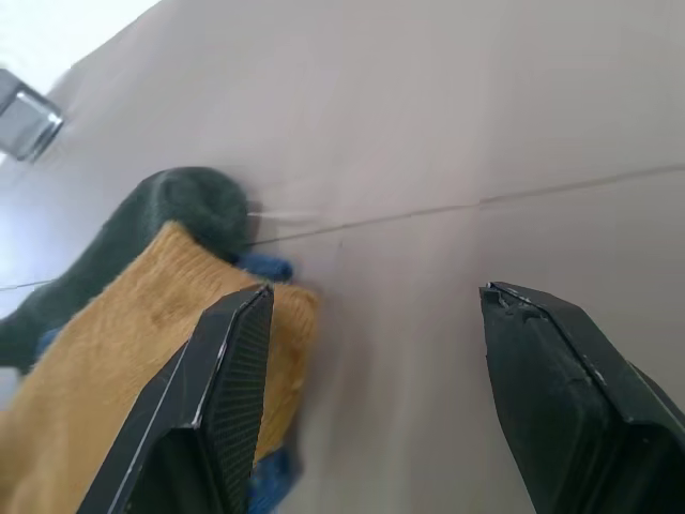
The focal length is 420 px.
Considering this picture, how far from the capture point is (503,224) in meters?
0.112

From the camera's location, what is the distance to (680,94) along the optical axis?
10.1cm

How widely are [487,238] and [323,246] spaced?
0.056 meters

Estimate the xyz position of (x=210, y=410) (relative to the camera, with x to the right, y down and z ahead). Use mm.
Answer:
(-18, 22, 61)

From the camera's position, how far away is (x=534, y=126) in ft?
0.393

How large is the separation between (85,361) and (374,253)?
0.340 ft

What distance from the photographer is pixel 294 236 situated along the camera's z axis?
15.7 centimetres

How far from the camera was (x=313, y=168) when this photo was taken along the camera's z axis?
17.0 centimetres

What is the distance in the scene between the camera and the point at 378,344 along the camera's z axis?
4.56 inches

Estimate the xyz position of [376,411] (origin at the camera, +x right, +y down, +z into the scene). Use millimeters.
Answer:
(10, 39, 108)

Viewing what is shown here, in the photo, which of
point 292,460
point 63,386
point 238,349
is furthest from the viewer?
point 63,386

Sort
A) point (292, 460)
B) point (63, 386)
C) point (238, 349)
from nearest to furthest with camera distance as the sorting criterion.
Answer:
1. point (238, 349)
2. point (292, 460)
3. point (63, 386)

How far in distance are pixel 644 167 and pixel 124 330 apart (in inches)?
6.08

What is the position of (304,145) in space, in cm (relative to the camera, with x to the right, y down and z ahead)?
(-1.4, -4.8, 18.1)

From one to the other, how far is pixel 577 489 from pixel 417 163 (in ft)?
0.331

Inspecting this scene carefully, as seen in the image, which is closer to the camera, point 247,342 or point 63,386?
point 247,342

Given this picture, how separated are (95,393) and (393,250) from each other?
0.347 feet

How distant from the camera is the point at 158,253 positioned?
14.4cm

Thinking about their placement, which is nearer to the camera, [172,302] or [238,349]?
[238,349]

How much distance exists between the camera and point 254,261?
0.146 meters

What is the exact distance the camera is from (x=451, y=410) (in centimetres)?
9.7

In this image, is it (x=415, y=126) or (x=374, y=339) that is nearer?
(x=374, y=339)

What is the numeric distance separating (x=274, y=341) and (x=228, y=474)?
4.1 centimetres
